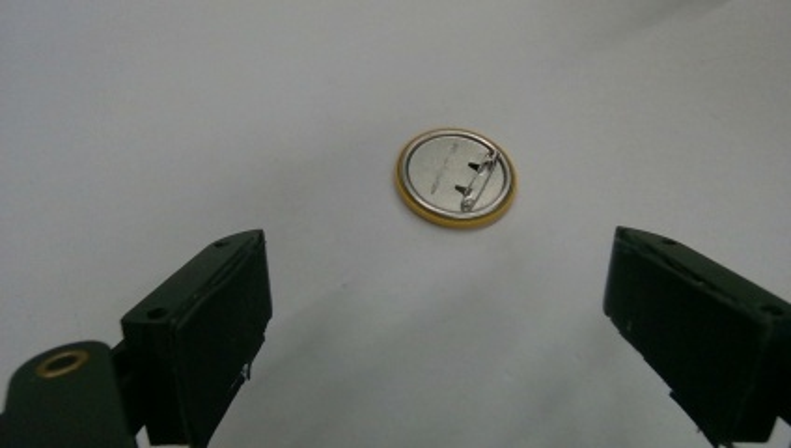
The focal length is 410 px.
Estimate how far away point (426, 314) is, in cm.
12.4
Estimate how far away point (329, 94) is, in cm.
17.3
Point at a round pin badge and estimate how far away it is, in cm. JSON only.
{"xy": [454, 168], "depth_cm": 15.3}
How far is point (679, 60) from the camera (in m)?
0.195
